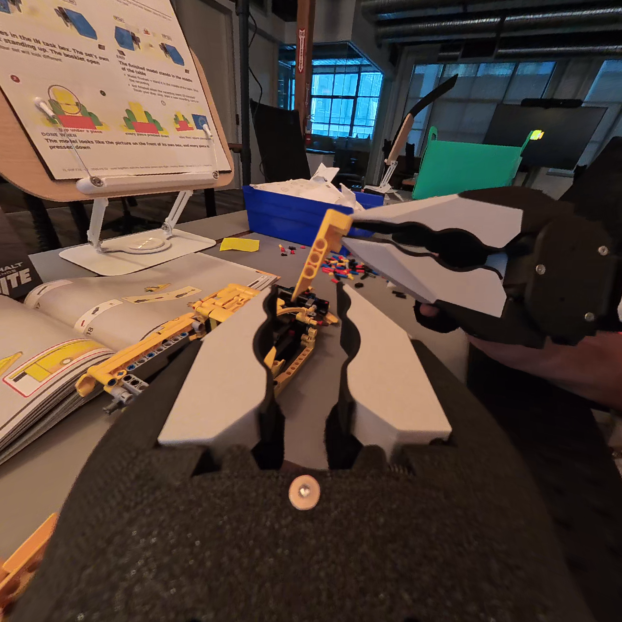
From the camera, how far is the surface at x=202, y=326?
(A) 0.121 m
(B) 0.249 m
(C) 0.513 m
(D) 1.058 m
B

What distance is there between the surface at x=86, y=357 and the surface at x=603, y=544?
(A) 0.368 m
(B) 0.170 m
A

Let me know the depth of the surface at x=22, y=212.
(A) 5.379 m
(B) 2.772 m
B

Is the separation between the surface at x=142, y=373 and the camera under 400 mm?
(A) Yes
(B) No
A

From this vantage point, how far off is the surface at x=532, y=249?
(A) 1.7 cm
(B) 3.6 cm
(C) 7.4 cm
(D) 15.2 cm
D

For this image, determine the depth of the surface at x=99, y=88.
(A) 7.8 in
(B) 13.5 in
B

